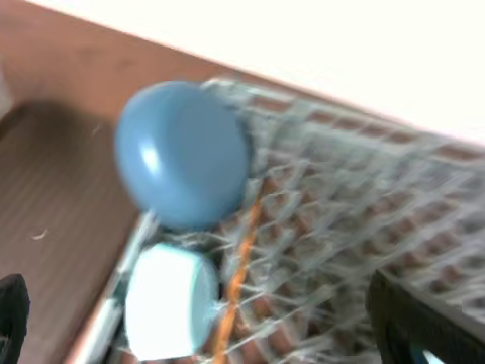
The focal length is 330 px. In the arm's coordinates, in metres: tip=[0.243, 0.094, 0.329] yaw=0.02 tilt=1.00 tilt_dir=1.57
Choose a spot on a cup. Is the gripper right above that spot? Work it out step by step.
Cup: pixel (168, 303)
Going straight down, the gripper lands: below the image
Gap right in the image ≈ -0.024 m
Gap up in the image ≈ 0.044 m
Image right, in the arm's axes = (cos(yaw), sin(yaw)) = (cos(0.02), sin(0.02)) = (1.000, 0.020)
Image up, in the arm's axes = (-sin(yaw), cos(yaw)) = (-0.020, 1.000)
Move = gap right × image right + gap up × image up = -0.024 × (1.000, 0.020) + 0.044 × (-0.020, 1.000) = (-0.025, 0.044) m
New position = tip + move = (0.243, 0.094) + (-0.025, 0.044) = (0.218, 0.138) m
Length of the move = √((-0.025)² + 0.044²) = 0.051 m
Lined up (within 0.02 m)? 0.051 ≥ 0.02, so no
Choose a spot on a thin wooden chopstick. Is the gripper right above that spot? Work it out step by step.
Thin wooden chopstick: pixel (244, 262)
Going straight down, the gripper lands: below the image
Gap right in the image ≈ 0.063 m
Gap up in the image ≈ 0.123 m
Image right, in the arm's axes = (cos(yaw), sin(yaw)) = (cos(0.02), sin(0.02)) = (1.000, 0.020)
Image up, in the arm's axes = (-sin(yaw), cos(yaw)) = (-0.020, 1.000)
Move = gap right × image right + gap up × image up = 0.063 × (1.000, 0.020) + 0.123 × (-0.020, 1.000) = (0.061, 0.124) m
New position = tip + move = (0.243, 0.094) + (0.061, 0.124) = (0.304, 0.218) m
Length of the move = √(0.061² + 0.124²) = 0.138 m
Lined up (within 0.02 m)? 0.138 ≥ 0.02, so no
